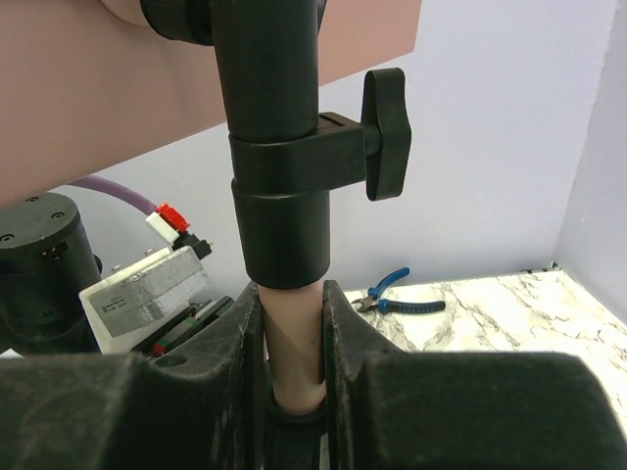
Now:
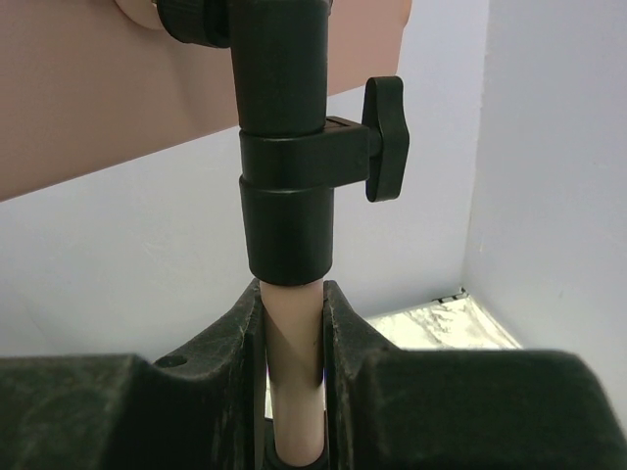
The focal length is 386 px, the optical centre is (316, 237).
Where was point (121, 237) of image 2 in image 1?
hidden
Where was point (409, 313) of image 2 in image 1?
[497, 279]
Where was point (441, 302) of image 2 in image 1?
[530, 272]
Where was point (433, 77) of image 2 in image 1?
[553, 33]
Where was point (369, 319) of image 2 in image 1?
[455, 281]
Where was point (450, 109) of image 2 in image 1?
[567, 68]
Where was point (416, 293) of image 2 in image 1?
[505, 262]
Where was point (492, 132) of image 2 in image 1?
[612, 94]
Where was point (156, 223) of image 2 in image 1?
hidden
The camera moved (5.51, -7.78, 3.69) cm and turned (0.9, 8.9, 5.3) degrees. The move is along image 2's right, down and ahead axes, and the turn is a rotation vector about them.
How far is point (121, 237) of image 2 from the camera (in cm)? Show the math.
Same point in image 1: hidden, so can't triangulate
Depth ≈ 56.2 cm
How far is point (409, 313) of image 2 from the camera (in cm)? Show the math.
Same point in image 1: (497, 279)
Lens distortion: small
Without the rotation = (497, 279) rotated by (-0.9, -8.9, -5.3) degrees = (432, 269)
Disparity in y = 269 − 313 = -44 px
Pixels from centre = 269 − 237 = 32 px
Depth = (focal length × move down − pixels from centre × move ahead) ÷ disparity = (386 × (-7.78) − 32 × 3.69) ÷ (-44) = (-3003.08 − 118.08) ÷ (-44) = -3121.16 ÷ (-44) = 70.9 cm
